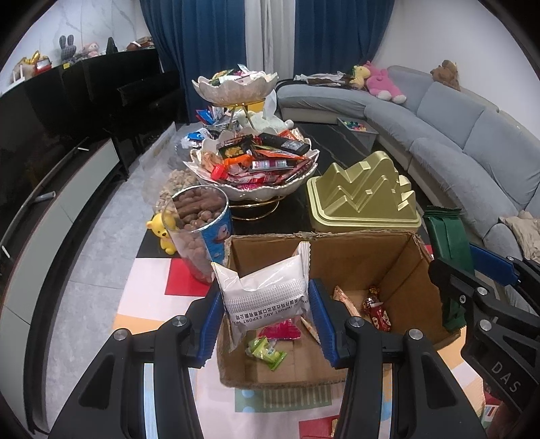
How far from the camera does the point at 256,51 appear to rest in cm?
164.8

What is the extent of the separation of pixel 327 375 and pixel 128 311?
1.151ft

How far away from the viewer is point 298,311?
0.101m

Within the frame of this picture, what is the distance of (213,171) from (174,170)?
4.65 inches

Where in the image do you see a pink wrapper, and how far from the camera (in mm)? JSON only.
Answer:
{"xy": [279, 329], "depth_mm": 255}

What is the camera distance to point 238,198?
0.363m

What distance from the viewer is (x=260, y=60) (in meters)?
1.732

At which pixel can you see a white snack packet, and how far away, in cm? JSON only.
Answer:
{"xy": [266, 297], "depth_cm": 9.6}

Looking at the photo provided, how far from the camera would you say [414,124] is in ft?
3.426

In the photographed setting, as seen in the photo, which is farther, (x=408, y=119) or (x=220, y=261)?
(x=408, y=119)

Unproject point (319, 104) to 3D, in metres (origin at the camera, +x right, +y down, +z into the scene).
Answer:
(0.431, -1.042, 1.468)

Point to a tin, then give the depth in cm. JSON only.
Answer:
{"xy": [363, 196], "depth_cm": 28.9}

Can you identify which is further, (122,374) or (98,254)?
(98,254)

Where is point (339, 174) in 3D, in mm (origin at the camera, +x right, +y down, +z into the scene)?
(105, -82, 286)

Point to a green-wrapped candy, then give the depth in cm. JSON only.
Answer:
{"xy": [266, 351], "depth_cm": 24.5}

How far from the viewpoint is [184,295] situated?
32.8 cm

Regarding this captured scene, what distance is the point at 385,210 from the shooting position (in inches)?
11.42

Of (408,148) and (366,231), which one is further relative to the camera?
(408,148)

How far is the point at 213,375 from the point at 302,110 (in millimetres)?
1820

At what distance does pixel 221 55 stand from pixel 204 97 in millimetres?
2075

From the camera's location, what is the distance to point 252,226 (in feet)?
1.430

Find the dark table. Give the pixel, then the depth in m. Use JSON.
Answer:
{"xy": [337, 142], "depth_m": 0.732}

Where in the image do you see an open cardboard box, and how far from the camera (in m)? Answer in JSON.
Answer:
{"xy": [354, 260], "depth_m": 0.249}
